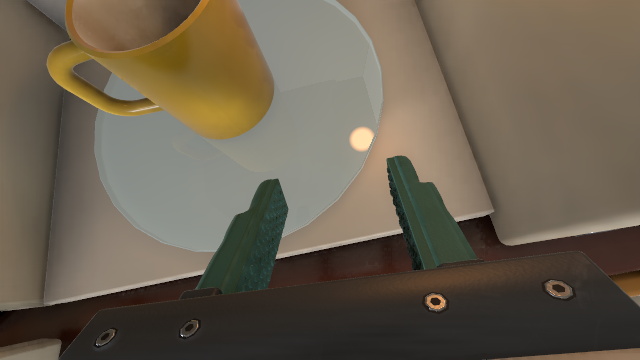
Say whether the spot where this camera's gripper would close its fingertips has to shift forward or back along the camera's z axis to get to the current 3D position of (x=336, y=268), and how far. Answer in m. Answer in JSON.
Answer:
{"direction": "forward", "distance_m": 0.068}

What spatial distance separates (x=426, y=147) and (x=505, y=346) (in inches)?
6.77

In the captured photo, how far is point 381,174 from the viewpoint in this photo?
204 mm

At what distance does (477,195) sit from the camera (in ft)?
0.625

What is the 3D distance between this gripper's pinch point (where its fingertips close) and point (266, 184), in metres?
0.035

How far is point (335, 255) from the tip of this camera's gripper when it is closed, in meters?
0.089

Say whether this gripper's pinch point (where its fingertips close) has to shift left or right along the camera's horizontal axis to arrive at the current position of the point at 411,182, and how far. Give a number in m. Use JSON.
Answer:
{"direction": "right", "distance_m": 0.029}

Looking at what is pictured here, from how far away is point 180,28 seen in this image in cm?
12.8

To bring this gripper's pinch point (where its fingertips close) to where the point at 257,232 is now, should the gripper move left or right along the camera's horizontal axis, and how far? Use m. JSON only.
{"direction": "left", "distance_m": 0.031}

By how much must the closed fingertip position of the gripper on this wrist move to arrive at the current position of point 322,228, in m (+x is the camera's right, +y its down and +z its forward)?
(-0.006, 0.030, 0.048)

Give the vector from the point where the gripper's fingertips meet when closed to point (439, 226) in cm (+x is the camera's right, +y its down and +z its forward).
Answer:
(2.9, 1.2, -6.1)

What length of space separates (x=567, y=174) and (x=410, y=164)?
0.199 feet

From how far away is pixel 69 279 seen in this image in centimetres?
22.0

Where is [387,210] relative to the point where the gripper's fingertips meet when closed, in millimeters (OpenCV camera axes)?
(37, 18, 44)

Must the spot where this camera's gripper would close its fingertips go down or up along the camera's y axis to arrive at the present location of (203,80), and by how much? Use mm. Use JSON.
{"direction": "up", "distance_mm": 55}

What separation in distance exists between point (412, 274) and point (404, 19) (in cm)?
23.5

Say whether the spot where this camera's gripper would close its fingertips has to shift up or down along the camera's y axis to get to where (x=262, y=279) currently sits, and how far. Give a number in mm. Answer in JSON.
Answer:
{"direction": "down", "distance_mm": 34}

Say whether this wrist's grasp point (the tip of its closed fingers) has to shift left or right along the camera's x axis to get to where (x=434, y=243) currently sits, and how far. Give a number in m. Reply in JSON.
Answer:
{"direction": "right", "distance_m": 0.025}

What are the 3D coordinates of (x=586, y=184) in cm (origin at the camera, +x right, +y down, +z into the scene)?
(10.0, 0.2, 11.1)

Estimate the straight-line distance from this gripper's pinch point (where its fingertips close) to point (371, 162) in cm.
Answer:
6.4
